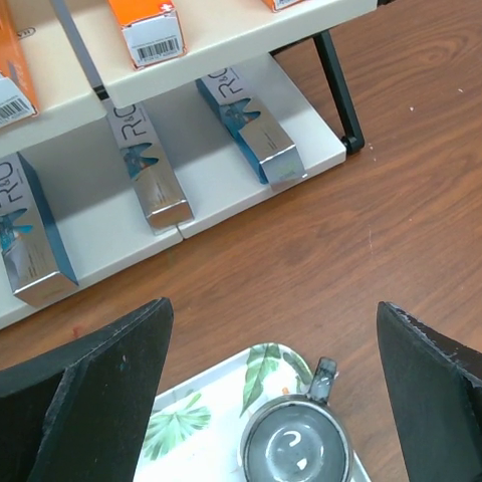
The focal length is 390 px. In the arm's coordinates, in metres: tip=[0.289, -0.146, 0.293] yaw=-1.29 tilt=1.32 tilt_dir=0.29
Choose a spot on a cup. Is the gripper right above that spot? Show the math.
Cup: at (293, 441)
Spot straight below the gripper: (291, 393)
Gap right in the image ≈ 0.002 m
Gap up in the image ≈ -0.043 m
Image right, in the arm's axes = (cos(yaw), sin(yaw)) = (cos(-1.29), sin(-1.29)) = (0.277, -0.961)
Image up, in the arm's axes = (-sin(yaw), cos(yaw)) = (0.961, 0.277)
Move = gap right · image right + gap up · image up = 0.002 · (0.277, -0.961) + (-0.043) · (0.961, 0.277) = (-0.041, -0.014) m
Target = tip + move = (0.289, -0.146) + (-0.041, -0.014) = (0.248, -0.160) m
Length of the move = √((-0.041)² + (-0.014)²) = 0.043 m
Lined up (within 0.02 m)? 0.043 ≥ 0.02, so no
